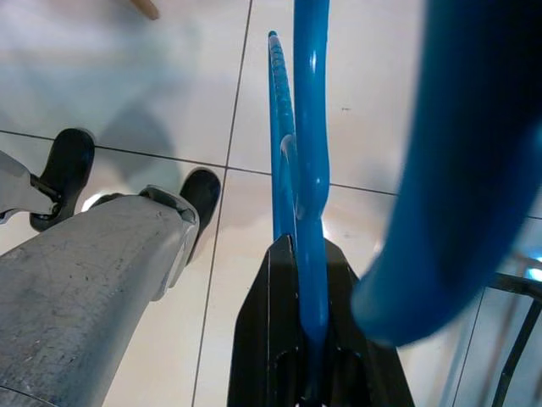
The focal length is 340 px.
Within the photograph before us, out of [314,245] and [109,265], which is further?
[109,265]

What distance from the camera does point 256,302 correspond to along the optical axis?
2.83 inches

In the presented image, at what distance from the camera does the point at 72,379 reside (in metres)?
0.11

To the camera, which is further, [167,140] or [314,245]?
[167,140]

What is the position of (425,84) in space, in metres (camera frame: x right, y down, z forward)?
(0.032, -0.023, 0.070)

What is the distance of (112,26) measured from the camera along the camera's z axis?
23.77 inches

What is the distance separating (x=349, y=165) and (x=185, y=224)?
42.6 centimetres

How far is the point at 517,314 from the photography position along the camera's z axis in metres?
0.69

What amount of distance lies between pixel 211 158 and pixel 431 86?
0.59m

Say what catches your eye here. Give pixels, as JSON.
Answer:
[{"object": "blue hanger", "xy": [310, 153]}]

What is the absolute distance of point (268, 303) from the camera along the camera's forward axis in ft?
0.23

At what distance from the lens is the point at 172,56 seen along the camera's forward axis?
615 millimetres

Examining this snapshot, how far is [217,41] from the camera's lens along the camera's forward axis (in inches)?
24.19

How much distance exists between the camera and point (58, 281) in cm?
13.5

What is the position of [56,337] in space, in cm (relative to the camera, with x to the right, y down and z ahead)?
(-7.3, 4.9, 11.6)

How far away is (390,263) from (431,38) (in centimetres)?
4.5

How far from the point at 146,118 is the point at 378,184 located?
0.45 m

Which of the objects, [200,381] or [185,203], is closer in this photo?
[185,203]
